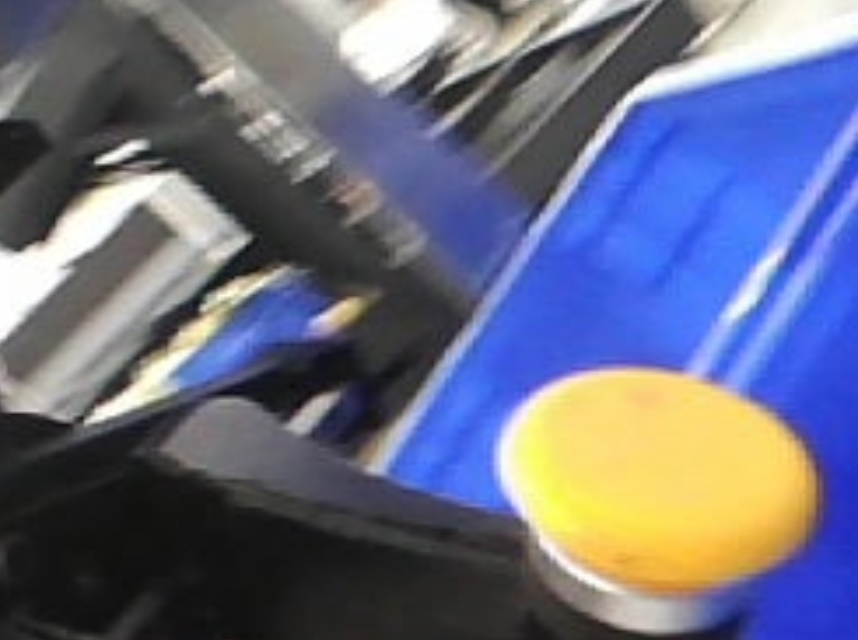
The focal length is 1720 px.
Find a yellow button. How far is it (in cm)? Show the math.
Pixel: (663, 480)
Opposite edges: (510, 427), (802, 536)
Size in pixels = √((802 − 510)² + (536 − 427)²) = 312 px
True size ≈ 3.8 cm
Depth = focal length × true size ÷ size in pixels = 1720 × 3.8 ÷ 312 = 20.9 cm
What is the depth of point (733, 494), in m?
0.203
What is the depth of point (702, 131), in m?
1.036
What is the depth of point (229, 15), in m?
1.041
